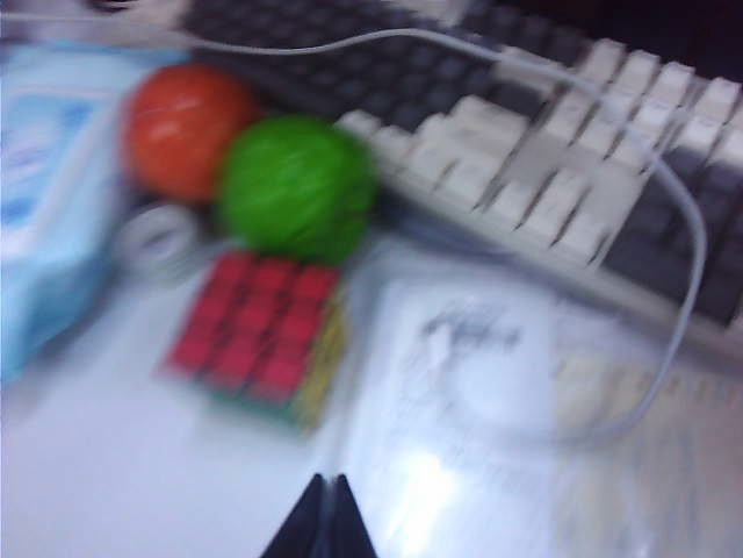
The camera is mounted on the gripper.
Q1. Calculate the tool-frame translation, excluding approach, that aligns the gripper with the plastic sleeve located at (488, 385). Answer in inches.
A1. You'd move 2.3 in right and 3.7 in down.

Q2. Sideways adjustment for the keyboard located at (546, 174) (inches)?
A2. That's 3.7 in right.

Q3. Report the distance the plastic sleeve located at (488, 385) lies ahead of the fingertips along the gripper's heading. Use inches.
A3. Approx. 5.0 in.

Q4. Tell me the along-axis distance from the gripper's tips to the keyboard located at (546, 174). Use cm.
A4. Close to 20.5 cm.

